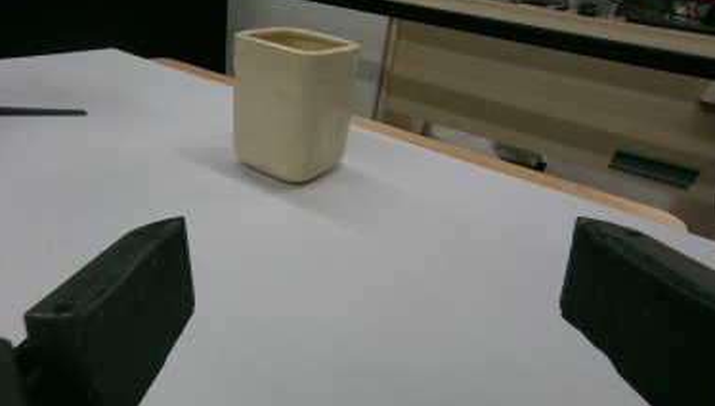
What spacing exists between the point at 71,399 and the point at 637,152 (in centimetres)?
147.6

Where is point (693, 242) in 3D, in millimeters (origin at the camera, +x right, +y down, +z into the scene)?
(280, 33, 357)

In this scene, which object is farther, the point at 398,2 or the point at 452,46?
the point at 452,46

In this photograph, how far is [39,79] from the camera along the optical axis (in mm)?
476

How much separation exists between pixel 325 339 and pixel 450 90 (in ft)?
4.48

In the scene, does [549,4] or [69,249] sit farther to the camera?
[549,4]

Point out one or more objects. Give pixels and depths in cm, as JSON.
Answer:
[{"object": "cup", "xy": [293, 104], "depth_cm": 30.0}, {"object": "brush handle", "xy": [12, 110], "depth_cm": 38.3}]

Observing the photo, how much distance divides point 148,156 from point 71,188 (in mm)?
74

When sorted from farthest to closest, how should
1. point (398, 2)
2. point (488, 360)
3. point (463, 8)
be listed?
point (463, 8) → point (398, 2) → point (488, 360)

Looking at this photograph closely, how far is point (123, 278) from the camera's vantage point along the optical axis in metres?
0.07

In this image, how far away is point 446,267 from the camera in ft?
0.90

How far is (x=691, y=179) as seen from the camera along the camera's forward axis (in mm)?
1203

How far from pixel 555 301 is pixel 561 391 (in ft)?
0.23

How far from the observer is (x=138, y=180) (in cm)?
31.2

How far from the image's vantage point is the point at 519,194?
1.280ft

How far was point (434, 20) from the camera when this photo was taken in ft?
3.59

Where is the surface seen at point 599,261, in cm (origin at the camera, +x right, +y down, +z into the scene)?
(4.9, 1.2, 8.6)

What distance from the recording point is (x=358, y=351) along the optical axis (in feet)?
0.67
